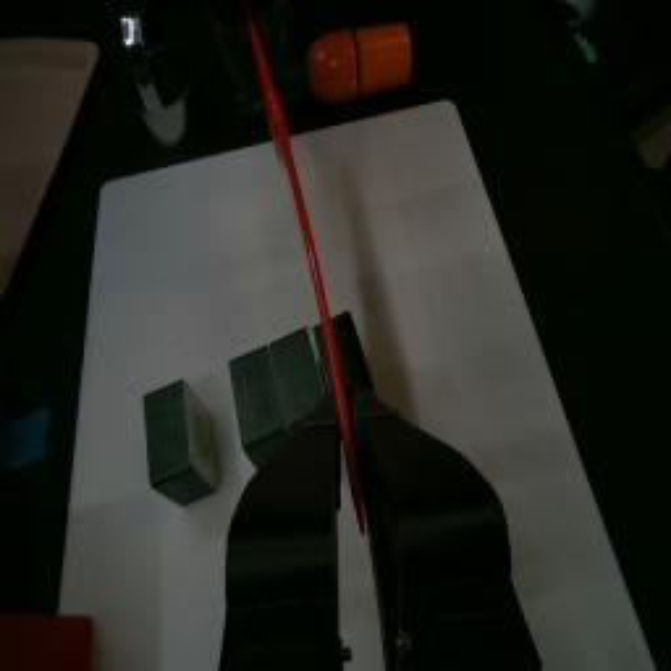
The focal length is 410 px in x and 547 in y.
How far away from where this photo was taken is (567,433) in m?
0.18

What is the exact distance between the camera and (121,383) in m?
0.21

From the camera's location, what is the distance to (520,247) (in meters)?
0.22

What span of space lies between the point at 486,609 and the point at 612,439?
0.15m

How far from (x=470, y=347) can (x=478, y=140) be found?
10.7 cm

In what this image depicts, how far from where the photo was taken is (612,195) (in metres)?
0.22

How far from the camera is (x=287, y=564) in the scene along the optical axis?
70 millimetres

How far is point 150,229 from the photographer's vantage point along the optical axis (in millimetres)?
243

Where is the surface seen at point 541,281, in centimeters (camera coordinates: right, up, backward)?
(10.7, 2.4, -21.0)

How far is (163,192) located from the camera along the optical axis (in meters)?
0.25

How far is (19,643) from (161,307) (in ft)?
0.41

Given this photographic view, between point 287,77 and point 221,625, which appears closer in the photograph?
point 221,625

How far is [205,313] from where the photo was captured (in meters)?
0.22

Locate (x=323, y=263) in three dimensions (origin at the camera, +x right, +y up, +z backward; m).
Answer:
(-0.007, 0.033, -0.225)

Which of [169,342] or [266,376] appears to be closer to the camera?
[266,376]

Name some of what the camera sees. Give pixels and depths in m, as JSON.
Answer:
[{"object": "white cutting board", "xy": [486, 315], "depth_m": 0.206}, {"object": "rounded orange toy", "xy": [365, 53], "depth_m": 0.242}, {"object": "single dark green slice", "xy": [179, 439], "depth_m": 0.167}]

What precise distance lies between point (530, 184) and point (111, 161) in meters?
0.26

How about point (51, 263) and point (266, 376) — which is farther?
point (51, 263)
